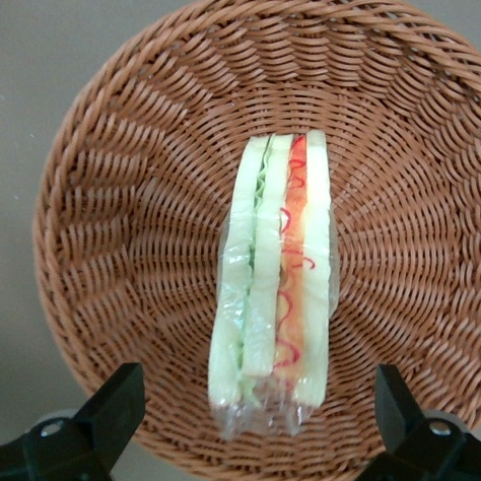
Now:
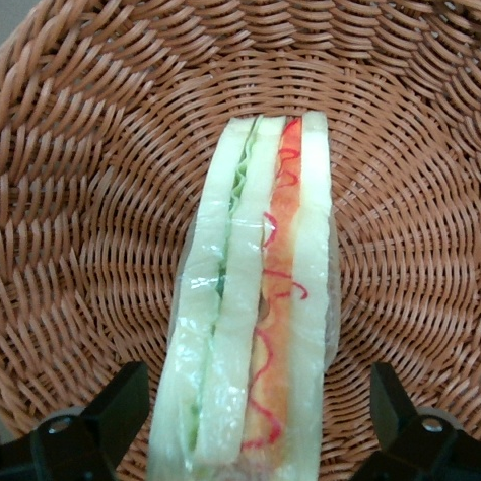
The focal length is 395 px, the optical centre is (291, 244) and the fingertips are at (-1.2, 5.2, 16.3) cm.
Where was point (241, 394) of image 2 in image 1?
[272, 329]
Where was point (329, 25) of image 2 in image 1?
[325, 63]
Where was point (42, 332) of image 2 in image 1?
[103, 310]
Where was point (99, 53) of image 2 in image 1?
[150, 91]
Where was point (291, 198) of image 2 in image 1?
[300, 196]
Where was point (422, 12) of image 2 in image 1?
[395, 54]
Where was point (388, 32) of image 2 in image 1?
[370, 68]
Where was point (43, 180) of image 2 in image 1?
[104, 189]
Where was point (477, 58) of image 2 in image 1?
[438, 86]
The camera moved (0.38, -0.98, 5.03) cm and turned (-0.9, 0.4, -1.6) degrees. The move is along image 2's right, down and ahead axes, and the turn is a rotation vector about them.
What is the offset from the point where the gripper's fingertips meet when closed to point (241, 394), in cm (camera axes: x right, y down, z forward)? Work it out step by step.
Same point in image 1: (272, 329)
Lens distortion: small
Without the rotation = (272, 329) rotated by (0.9, -0.4, 1.6) degrees = (267, 322)
Parallax in y = 322 - 394 = -72 px
Pixels from centre = 322 - 244 = 78 px
Depth = (focal length * move down - pixels from centre * move ahead) / parallax = (395 * (-0.98) - 78 * 5.03) / (-72) = (-387.1 - 392.34) / (-72) = -779.44 / (-72) = 10.8 cm
Right of the camera = (x - centre x) * depth / focal length = (241 - 291) * 10.8 / 395 = -1.4 cm
Down from the camera = (y - centre y) * depth / focal length = (394 - 244) * 10.8 / 395 = 4.1 cm
From the fingertips = (right, down, depth) - fingertips = (-1.4, 4.1, 10.8) - (-1.2, 5.2, 16.3) = (-0.2, -1.1, -5.5) cm
If I closed now, would that point be between the fingertips? no
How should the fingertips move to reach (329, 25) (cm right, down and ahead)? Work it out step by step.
Same point in image 1: (325, 63)
Lens distortion: small
Without the rotation = (325, 63) rotated by (0.9, -0.4, 1.6) degrees = (328, 57)
Parallax in y = 57 - 25 = 32 px
Pixels from centre = 57 - 244 = -187 px
Depth = (focal length * move down - pixels from centre * move ahead) / parallax = (395 * (-0.98) - (-187) * 5.03) / 32 = (-387.1 - (-940.61)) / 32 = 553.51 / 32 = 17.3 cm
Right of the camera = (x - centre x) * depth / focal length = (329 - 291) * 17.3 / 395 = 1.7 cm
Down from the camera = (y - centre y) * depth / focal length = (25 - 244) * 17.3 / 395 = -9.6 cm
From the fingertips = (right, down, depth) - fingertips = (1.7, -9.6, 17.3) - (-1.2, 5.2, 16.3) = (2.9, -14.8, 1.0) cm
If I closed now, would that point be between the fingertips? no
